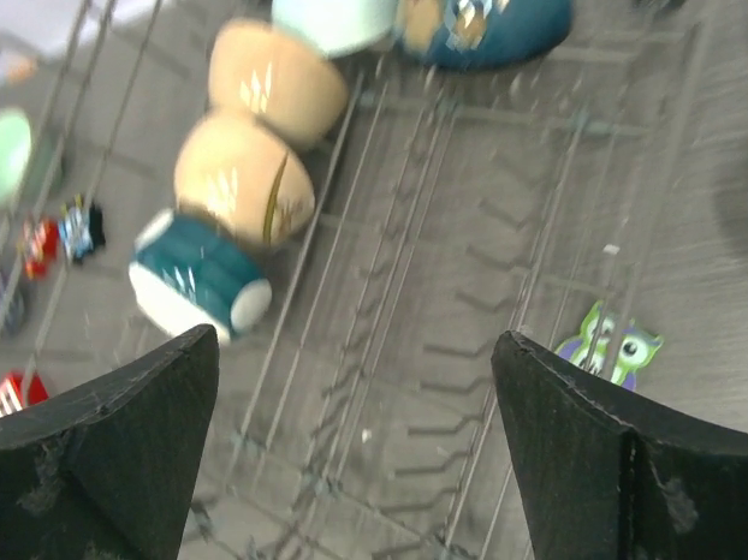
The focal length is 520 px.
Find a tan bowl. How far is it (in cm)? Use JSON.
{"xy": [274, 79], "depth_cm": 38.4}
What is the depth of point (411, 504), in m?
0.402
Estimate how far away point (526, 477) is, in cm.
12.1
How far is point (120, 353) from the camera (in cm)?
56.1
